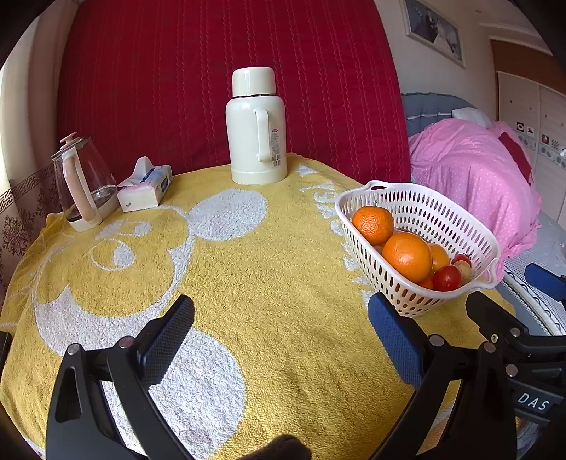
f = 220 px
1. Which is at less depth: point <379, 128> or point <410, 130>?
point <379, 128>
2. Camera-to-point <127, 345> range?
6.0 cm
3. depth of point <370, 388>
12.4 cm
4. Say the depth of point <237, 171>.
43.7 cm
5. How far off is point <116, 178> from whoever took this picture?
68.5 cm
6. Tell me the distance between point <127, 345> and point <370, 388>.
16.1 cm
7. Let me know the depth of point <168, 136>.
69.8 cm
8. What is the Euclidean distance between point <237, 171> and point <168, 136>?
49.4 cm
